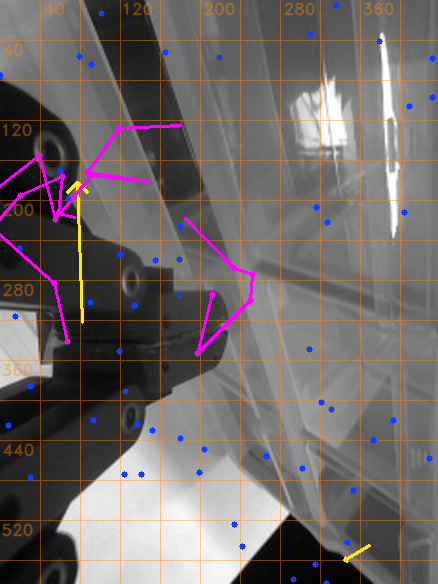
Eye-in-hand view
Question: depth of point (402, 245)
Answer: Roughly 10.9 cm

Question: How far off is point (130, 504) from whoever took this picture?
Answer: Roughly 33.6 cm

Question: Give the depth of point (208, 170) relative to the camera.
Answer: Roughly 15.6 cm

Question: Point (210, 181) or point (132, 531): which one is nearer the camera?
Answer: Point (210, 181)

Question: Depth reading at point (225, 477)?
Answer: Roughly 40.6 cm

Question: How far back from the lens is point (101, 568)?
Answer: Roughly 33.4 cm

